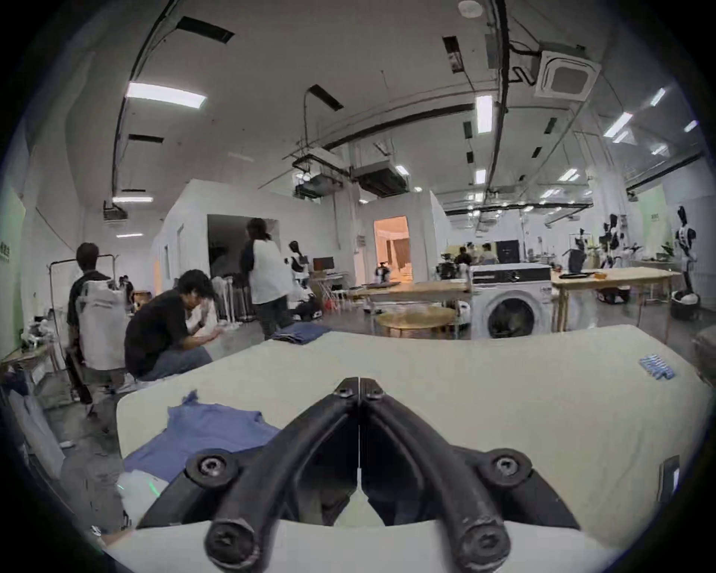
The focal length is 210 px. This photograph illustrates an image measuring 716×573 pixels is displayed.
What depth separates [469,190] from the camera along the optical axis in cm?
789.6

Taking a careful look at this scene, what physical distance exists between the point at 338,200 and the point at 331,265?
2174mm

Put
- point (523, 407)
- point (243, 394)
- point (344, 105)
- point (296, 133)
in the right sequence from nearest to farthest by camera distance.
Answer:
point (523, 407) < point (243, 394) < point (344, 105) < point (296, 133)

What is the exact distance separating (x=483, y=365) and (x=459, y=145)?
8.567 meters

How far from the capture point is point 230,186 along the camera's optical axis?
383.8 cm

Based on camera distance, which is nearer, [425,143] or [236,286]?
[236,286]

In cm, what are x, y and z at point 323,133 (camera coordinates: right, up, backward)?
(-107.9, 479.9, -547.7)

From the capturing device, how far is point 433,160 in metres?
7.522

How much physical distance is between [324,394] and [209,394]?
0.411 metres

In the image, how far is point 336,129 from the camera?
534.4cm

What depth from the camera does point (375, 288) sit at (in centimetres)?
184.2

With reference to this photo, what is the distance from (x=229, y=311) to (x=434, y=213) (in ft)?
20.711

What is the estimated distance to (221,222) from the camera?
13.296ft

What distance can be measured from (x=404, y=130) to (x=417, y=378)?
749.3cm

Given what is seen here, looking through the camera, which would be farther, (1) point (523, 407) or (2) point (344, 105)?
(2) point (344, 105)

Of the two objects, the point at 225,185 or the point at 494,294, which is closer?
the point at 494,294

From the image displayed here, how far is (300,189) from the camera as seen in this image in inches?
223.62

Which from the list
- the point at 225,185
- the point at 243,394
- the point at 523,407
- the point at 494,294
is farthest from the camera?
the point at 225,185

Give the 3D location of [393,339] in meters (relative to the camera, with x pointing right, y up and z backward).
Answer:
(0.179, -0.266, -1.035)

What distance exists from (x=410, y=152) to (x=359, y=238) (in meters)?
4.132

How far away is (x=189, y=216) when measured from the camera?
3123mm

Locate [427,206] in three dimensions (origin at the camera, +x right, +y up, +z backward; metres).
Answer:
(2.106, 2.438, -5.949)

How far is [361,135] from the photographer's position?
3.795 meters
